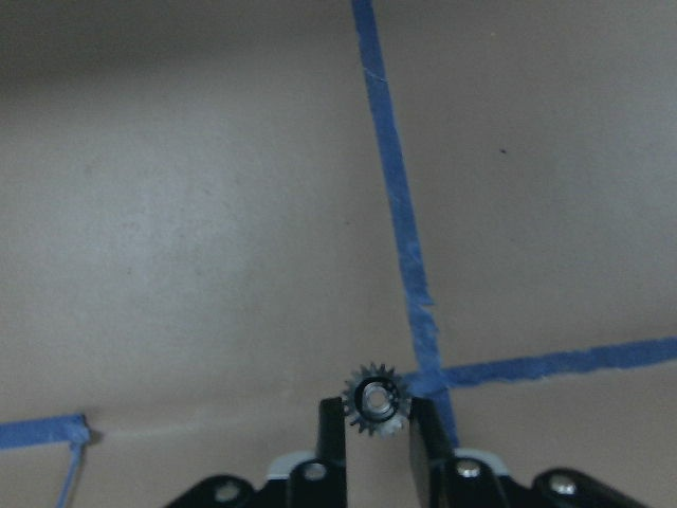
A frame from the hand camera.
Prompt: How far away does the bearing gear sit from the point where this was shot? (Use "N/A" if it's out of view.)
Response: 0.17 m

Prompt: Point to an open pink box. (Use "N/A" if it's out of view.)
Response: N/A

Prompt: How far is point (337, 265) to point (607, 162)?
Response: 0.13 m

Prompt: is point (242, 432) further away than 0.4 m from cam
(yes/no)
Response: no

